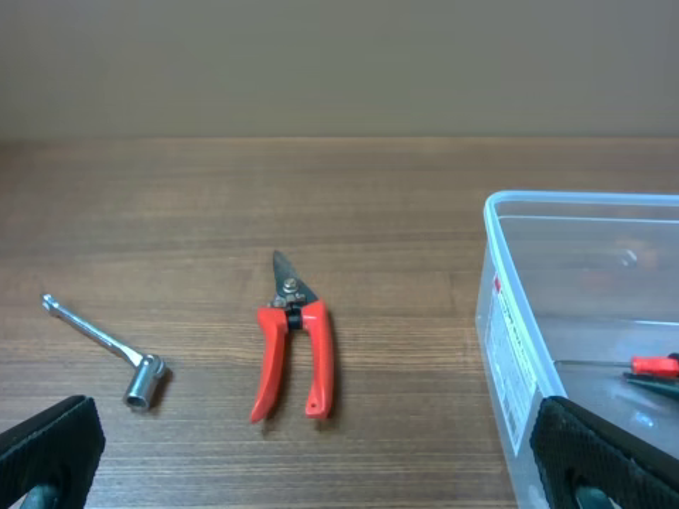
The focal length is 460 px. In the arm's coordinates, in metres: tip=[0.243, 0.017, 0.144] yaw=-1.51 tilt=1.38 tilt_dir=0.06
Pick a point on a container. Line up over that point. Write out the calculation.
Container: pixel (628, 275)
Where the gripper would land: below the picture
Offset right in the picture: about 0.210 m
Offset up in the picture: about 0.185 m
Picture right, in the arm's axes = (cos(yaw), sin(yaw)) = (cos(-1.51), sin(-1.51)) = (0.061, -0.998)
Picture up, in the arm's axes = (-sin(yaw), cos(yaw)) = (0.998, 0.061)
Move = offset right * picture right + offset up * picture up = 0.210 * (0.061, -0.998) + 0.185 * (0.998, 0.061) = (0.197, -0.198) m
Target = tip + move = (0.243, 0.017) + (0.197, -0.198) = (0.440, -0.181) m
Length of the move = sqrt(0.197^2 + (-0.198)^2) = 0.279 m
Lined up already (within 0.02 m)? 0.279 >= 0.02, so no
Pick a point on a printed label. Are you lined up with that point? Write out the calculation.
Printed label: pixel (507, 352)
Where the gripper would land: below the picture
Offset right in the picture: about 0.089 m
Offset up in the picture: about 0.093 m
Picture right, in the arm's axes = (cos(yaw), sin(yaw)) = (cos(-1.51), sin(-1.51)) = (0.061, -0.998)
Picture up, in the arm's axes = (-sin(yaw), cos(yaw)) = (0.998, 0.061)
Move = offset right * picture right + offset up * picture up = 0.089 * (0.061, -0.998) + 0.093 * (0.998, 0.061) = (0.098, -0.083) m
Target = tip + move = (0.243, 0.017) + (0.098, -0.083) = (0.341, -0.066) m
Length of the move = sqrt(0.098^2 + (-0.083)^2) = 0.128 m
Lined up (within 0.02 m)? 0.128 >= 0.02, so no
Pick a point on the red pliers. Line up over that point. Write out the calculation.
Red pliers: pixel (296, 310)
Where the gripper would land: below the picture
Offset right in the picture: about -0.021 m
Offset up in the picture: about 0.190 m
Picture right, in the arm's axes = (cos(yaw), sin(yaw)) = (cos(-1.51), sin(-1.51)) = (0.061, -0.998)
Picture up, in the arm's axes = (-sin(yaw), cos(yaw)) = (0.998, 0.061)
Move = offset right * picture right + offset up * picture up = -0.021 * (0.061, -0.998) + 0.190 * (0.998, 0.061) = (0.188, 0.033) m
Target = tip + move = (0.243, 0.017) + (0.188, 0.033) = (0.431, 0.050) m
Length of the move = sqrt(0.188^2 + 0.033^2) = 0.191 m
Lined up already (within 0.02 m)? 0.191 >= 0.02, so no
